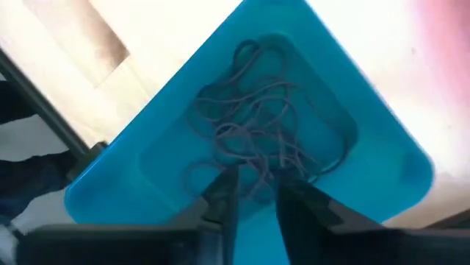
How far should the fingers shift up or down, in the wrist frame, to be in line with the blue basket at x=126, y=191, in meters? Shift 0.060 m down to line up.
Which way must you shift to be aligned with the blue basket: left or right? I'm going with left.
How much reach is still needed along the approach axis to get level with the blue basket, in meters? 0.074 m forward.
